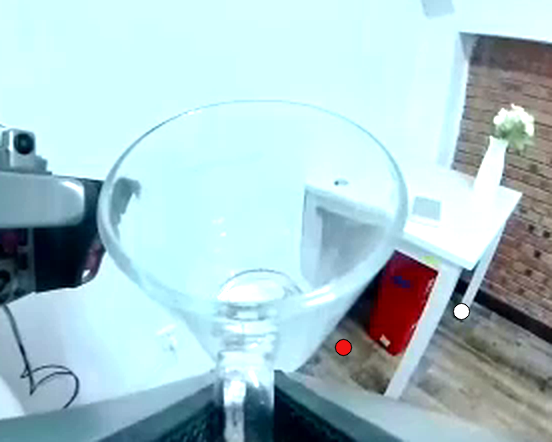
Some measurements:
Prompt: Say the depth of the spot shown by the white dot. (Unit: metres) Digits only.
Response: 1.413

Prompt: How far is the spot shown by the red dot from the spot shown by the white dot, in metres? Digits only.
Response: 0.671

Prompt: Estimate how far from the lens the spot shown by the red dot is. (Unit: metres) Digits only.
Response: 1.316

